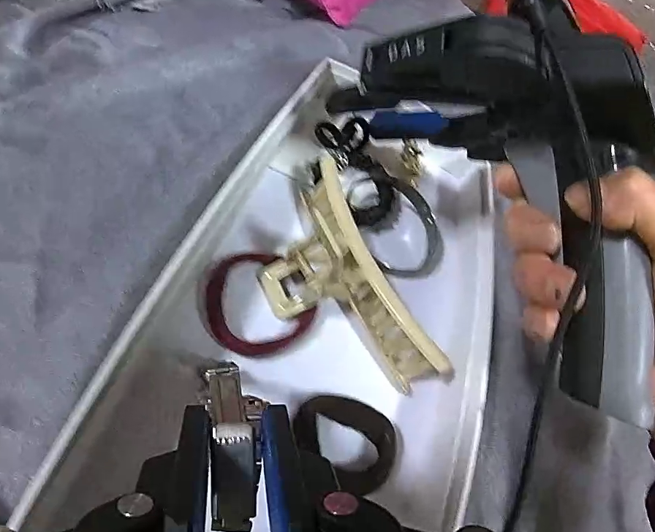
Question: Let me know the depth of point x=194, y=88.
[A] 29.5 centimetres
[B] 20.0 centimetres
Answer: A

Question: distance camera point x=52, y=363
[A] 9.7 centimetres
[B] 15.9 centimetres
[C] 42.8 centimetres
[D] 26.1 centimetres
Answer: B

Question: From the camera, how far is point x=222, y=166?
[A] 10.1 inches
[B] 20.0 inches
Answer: A

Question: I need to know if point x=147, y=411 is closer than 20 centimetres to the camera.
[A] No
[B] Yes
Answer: B

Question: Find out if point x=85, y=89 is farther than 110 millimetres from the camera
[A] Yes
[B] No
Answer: A

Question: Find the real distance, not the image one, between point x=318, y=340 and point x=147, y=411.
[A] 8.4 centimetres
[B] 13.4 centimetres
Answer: A

